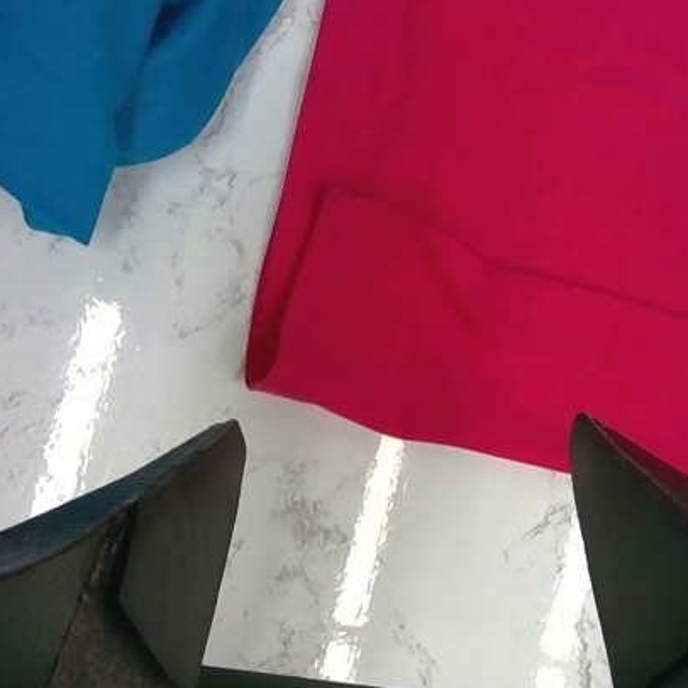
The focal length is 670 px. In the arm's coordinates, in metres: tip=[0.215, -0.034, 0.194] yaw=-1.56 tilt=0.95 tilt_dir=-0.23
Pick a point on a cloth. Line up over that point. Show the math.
Cloth: pixel (626, 185)
Going straight down, the gripper lands at: (291, 403)
Gap right in the picture ≈ 0.192 m
Gap up in the picture ≈ 0.122 m
Picture right, in the arm's axes = (cos(yaw), sin(yaw)) = (cos(-1.56), sin(-1.56)) = (0.011, -1.000)
Picture up, in the arm's axes = (-sin(yaw), cos(yaw)) = (1.000, 0.011)
Move = gap right × picture right + gap up × picture up = 0.192 × (0.011, -1.000) + 0.122 × (1.000, 0.011) = (0.124, -0.191) m
New position = tip + move = (0.215, -0.034) + (0.124, -0.191) = (0.339, -0.225) m
Distance to move = √(0.124² + (-0.191)²) = 0.228 m
Lined up before the move (within 0.02 m)? 0.228 ≥ 0.02, so no
